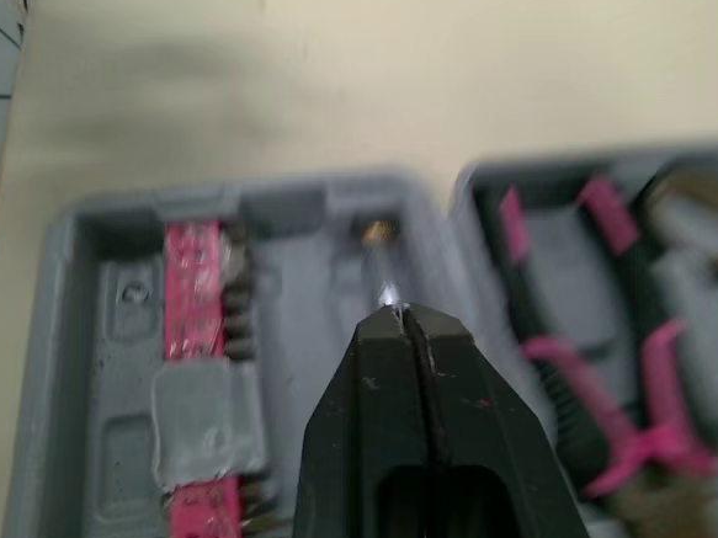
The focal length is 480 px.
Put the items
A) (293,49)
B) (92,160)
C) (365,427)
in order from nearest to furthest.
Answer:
(365,427) → (92,160) → (293,49)

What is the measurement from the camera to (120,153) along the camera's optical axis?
18.8cm

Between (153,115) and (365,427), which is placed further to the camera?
(153,115)

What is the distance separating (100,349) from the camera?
0.475 feet

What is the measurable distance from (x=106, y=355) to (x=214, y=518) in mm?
61

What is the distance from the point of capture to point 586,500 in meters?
0.13

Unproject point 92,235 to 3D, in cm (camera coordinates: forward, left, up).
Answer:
(15.5, 8.6, 1.1)

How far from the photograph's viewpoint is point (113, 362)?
143mm

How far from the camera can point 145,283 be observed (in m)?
0.16

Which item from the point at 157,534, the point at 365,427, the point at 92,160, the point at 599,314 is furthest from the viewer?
the point at 92,160

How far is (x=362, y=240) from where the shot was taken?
0.16 meters

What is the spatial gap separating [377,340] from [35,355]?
10.8 cm

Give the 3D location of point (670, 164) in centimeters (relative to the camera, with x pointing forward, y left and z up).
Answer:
(18.0, -11.7, 3.9)

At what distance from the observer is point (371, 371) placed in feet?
0.23

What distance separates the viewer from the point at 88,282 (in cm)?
15.0

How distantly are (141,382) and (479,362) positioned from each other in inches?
4.30

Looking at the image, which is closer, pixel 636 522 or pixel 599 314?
pixel 636 522

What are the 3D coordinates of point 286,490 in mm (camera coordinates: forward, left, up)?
(128, 20, -60)

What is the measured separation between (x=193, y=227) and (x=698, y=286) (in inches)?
6.74

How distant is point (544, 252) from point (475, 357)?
0.347ft

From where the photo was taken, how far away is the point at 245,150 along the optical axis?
7.54 inches

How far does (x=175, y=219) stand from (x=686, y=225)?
179 mm
